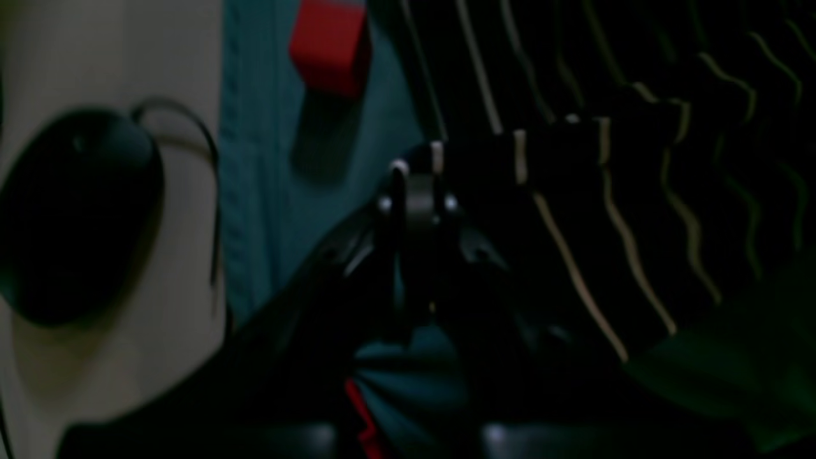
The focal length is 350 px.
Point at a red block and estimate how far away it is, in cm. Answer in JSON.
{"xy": [329, 45], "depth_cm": 15.9}
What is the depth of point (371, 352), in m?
0.167
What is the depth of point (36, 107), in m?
0.187
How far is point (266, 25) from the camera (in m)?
0.188
